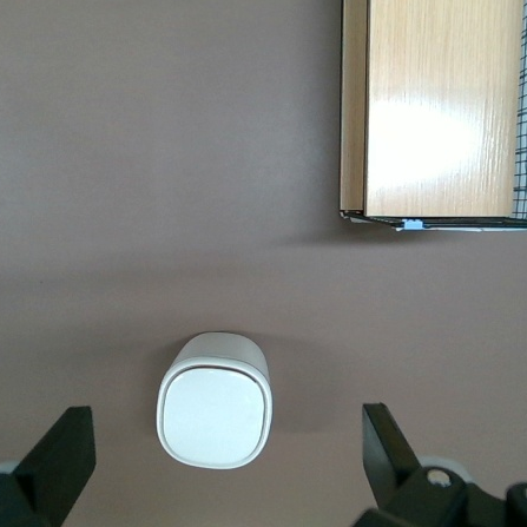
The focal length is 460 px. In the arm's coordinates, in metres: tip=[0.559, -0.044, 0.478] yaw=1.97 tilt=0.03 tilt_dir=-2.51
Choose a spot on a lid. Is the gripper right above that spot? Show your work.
Lid: pixel (215, 415)
Where the gripper would land: (258, 247)
Gap right in the image ≈ -0.052 m
Gap up in the image ≈ -0.179 m
Image right, in the arm's axes = (cos(yaw), sin(yaw)) = (cos(1.97), sin(1.97)) = (-0.389, 0.921)
Image up, in the arm's axes = (-sin(yaw), cos(yaw)) = (-0.921, -0.389)
Move = gap right × image right + gap up × image up = -0.052 × (-0.389, 0.921) + (-0.179) × (-0.921, -0.389) = (0.185, 0.022) m
Target = tip + move = (0.559, -0.044) + (0.185, 0.022) = (0.744, -0.022) m
Distance to move = √(0.185² + 0.022²) = 0.186 m
Lined up (within 0.02 m)? 0.186 ≥ 0.02, so no
